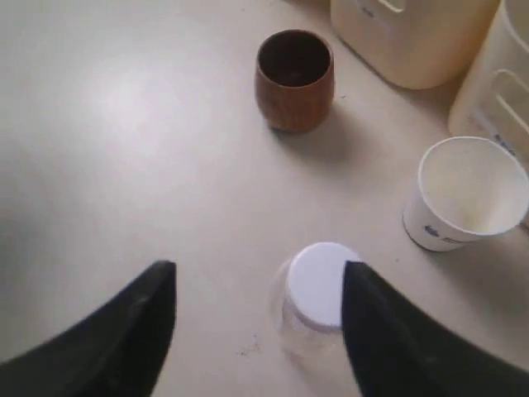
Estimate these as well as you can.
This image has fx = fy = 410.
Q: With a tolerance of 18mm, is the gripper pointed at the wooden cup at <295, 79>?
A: Nope.
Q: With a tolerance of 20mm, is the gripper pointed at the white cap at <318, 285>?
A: Nope.
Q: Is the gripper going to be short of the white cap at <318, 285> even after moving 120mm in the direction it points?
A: Nope.
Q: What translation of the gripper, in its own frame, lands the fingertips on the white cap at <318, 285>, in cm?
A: Right: 2.7cm; down: 4.0cm; forward: 6.0cm.
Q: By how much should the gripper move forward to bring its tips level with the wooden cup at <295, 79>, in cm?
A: About 30.8cm.
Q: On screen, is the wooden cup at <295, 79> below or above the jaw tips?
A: Above.
